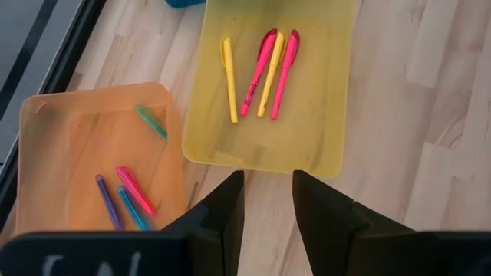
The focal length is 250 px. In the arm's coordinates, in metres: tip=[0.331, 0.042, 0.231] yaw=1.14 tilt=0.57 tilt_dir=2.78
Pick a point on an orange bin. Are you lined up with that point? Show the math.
Orange bin: at (46, 169)
Spot straight below the gripper: (263, 191)
Error right in the image ≈ -0.295 m
Error up in the image ≈ 0.031 m
Image right, in the arm's axes = (cos(yaw), sin(yaw)) = (cos(1.14), sin(1.14)) = (0.418, 0.909)
Image up, in the arm's axes = (-sin(yaw), cos(yaw)) = (-0.909, 0.418)
Move = error right · image right + error up · image up = -0.295 · (0.418, 0.909) + 0.031 · (-0.909, 0.418) = (-0.151, -0.255) m
New position = tip + move = (0.331, 0.042) + (-0.151, -0.255) = (0.180, -0.213) m
Length of the move = √((-0.151)² + (-0.255)²) = 0.296 m
Lined up (within 0.02 m)? 0.296 ≥ 0.02, so no
